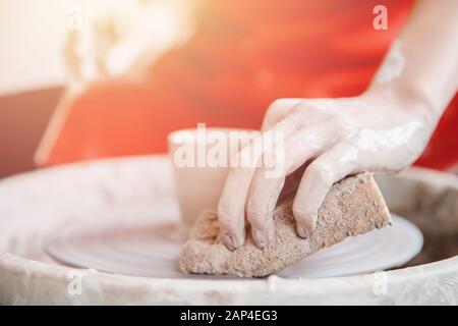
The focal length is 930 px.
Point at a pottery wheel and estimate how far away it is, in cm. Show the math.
Position in the image: (167, 243)
Opposite edges: (45, 247), (417, 253)
Size in the image = sqrt((417 - 45)**2 + (253 - 247)**2) = 372 px
Actual size ~ 29.7 cm
Distance from the camera = focal length * actual size / size in the image = 930 * 29.7 / 372 = 74.2 cm
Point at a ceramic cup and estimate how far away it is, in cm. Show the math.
Position in the image: (202, 166)
Opposite edges: (183, 224), (217, 128)
Size in the image = sqrt((217 - 183)**2 + (224 - 128)**2) = 102 px
Actual size ~ 8.4 cm
Distance from the camera = focal length * actual size / size in the image = 930 * 8.4 / 102 = 76.6 cm
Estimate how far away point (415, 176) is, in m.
0.891
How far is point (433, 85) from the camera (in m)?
0.768
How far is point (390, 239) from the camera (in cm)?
75.8
